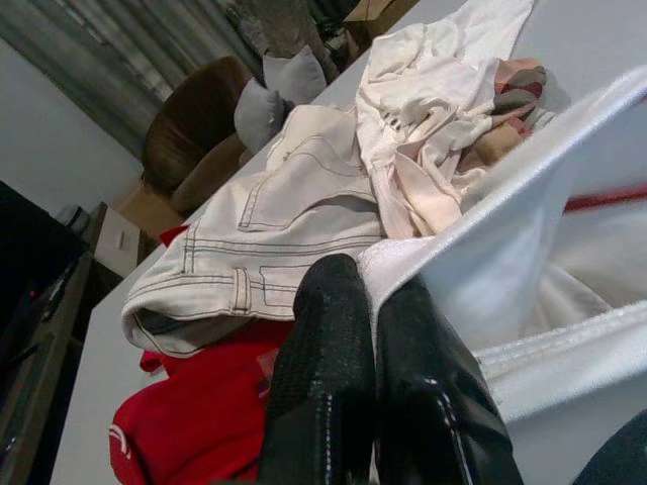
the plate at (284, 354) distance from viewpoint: Not in this picture
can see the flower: N
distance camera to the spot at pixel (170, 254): 315 mm
